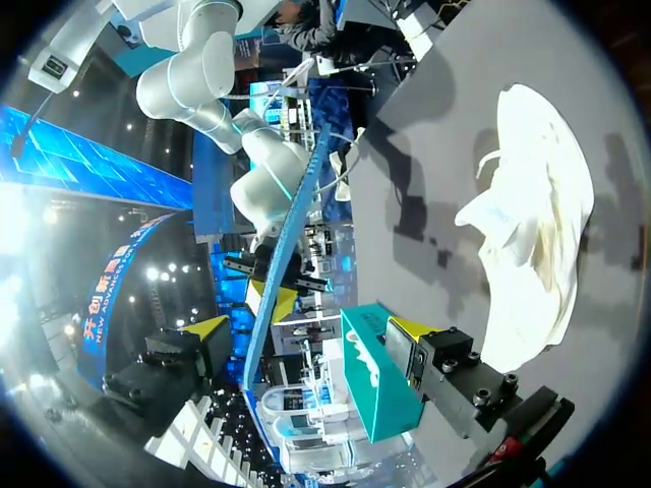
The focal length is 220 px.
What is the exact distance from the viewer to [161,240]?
4177mm

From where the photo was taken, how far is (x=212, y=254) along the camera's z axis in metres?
5.410

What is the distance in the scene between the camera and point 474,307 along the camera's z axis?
0.901 ft

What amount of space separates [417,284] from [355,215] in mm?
521

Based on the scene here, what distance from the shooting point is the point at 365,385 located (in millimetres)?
649

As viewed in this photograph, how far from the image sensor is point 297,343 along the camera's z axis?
5818 mm

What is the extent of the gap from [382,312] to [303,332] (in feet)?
18.786

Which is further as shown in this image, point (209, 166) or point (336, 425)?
point (336, 425)

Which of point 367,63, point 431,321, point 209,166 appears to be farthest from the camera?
point 209,166

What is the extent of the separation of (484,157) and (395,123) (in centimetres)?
30.2

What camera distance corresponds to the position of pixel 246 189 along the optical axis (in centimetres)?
38.0

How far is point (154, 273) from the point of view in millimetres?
3929

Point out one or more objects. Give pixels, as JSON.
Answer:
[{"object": "shoe", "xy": [539, 234]}, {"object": "insole", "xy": [290, 234]}, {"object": "teal box", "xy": [376, 370]}]

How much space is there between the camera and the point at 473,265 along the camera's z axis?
0.279 meters

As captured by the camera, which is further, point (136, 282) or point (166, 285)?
point (166, 285)

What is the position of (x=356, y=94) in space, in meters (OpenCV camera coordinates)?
(0.494, -1.965, 2.303)

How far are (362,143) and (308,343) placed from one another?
6020mm

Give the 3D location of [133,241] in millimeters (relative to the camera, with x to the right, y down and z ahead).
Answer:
(-3875, -46, 3270)
